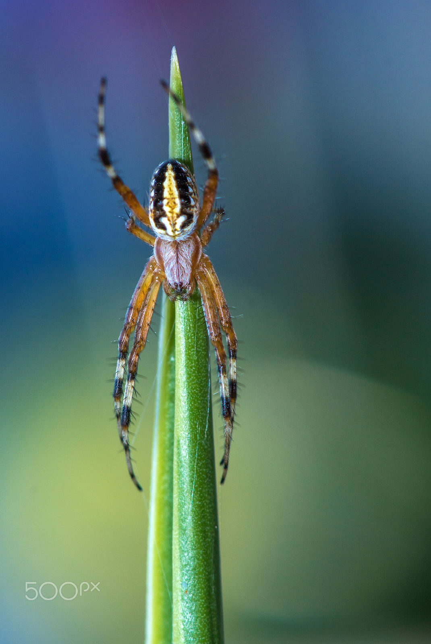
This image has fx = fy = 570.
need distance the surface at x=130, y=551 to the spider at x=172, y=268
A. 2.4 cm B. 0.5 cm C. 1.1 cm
A
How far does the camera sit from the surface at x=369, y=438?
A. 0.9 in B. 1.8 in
B
